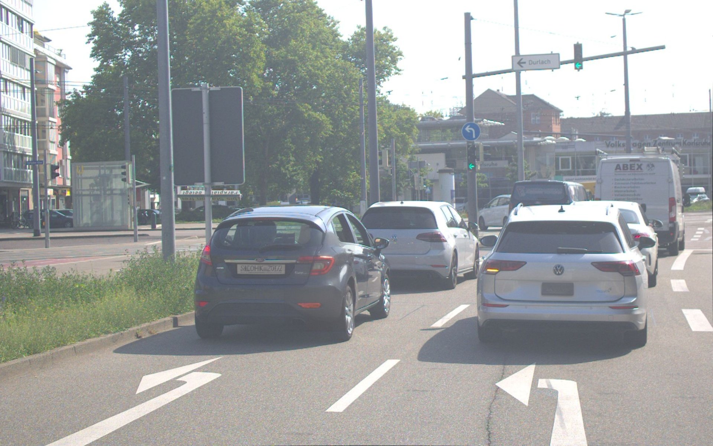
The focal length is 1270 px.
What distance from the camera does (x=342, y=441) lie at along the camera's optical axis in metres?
7.97

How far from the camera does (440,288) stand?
68.5 feet

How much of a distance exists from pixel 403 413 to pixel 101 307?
5.10 meters

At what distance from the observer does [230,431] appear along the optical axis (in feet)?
27.6

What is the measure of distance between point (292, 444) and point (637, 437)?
7.45ft

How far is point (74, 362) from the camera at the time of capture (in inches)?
467

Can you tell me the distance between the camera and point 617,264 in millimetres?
12101

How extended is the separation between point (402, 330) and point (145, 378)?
15.0 feet

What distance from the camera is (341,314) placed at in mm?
12843

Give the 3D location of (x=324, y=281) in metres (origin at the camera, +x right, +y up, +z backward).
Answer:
(-0.30, -0.63, -12.90)

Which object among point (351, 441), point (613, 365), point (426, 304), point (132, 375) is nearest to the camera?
point (351, 441)

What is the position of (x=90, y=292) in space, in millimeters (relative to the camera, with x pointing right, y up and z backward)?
(-3129, -872, -15109)

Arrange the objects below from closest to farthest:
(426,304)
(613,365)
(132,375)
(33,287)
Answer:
(132,375), (613,365), (33,287), (426,304)

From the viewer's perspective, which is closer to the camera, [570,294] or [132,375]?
[132,375]

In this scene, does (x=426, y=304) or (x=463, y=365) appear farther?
(x=426, y=304)

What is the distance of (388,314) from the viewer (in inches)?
616

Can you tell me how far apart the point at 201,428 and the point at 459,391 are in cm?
250

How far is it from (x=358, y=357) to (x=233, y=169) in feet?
30.4

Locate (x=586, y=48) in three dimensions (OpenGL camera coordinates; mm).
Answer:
(7166, 5227, -39317)

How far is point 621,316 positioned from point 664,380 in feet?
3.68

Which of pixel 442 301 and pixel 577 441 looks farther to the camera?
pixel 442 301

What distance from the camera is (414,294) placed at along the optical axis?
19.6m

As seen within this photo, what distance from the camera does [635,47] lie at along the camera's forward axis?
39.2m
